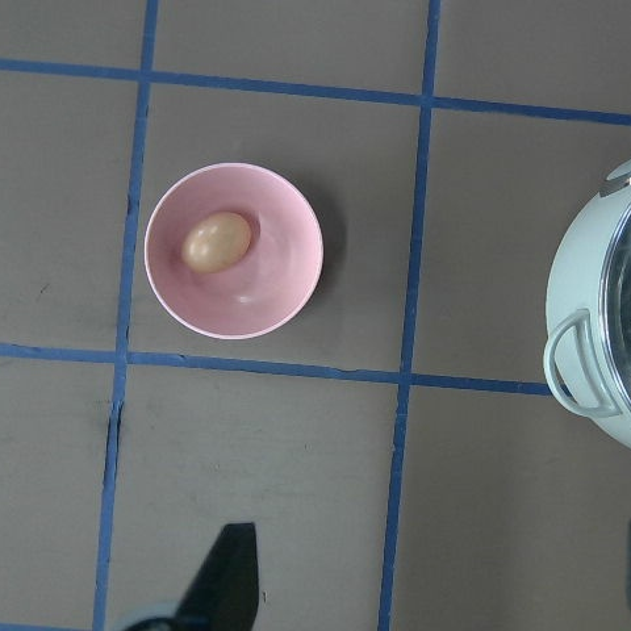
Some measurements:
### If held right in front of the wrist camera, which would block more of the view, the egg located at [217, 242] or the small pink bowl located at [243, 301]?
The small pink bowl.

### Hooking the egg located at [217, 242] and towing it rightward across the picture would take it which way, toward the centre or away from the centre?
Toward the centre.

